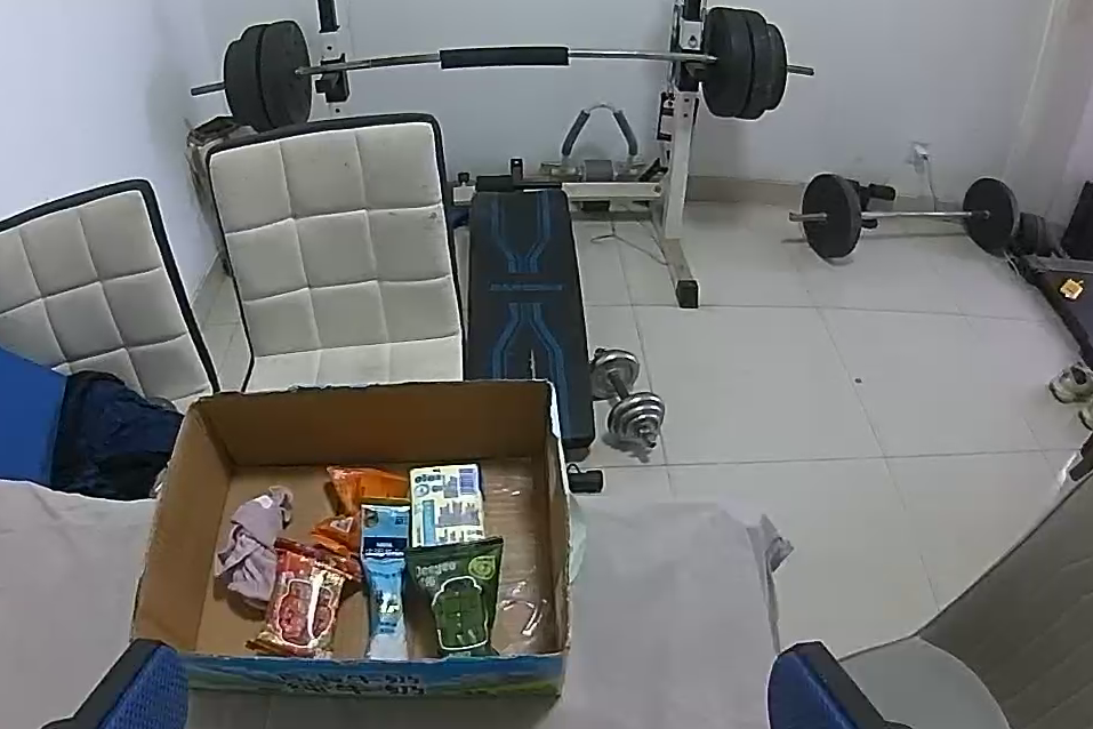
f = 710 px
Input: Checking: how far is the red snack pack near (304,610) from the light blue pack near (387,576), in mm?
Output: 77 mm or so.
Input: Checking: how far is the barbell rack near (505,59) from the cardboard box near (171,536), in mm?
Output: 1545 mm or so.
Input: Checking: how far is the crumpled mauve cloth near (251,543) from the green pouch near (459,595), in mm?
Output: 193 mm or so.
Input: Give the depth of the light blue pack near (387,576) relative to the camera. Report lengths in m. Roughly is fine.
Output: Roughly 0.58 m.
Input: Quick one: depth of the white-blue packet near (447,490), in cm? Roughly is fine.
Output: Looks like 60 cm.
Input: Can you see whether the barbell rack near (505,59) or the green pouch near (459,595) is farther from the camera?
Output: That would be the barbell rack.
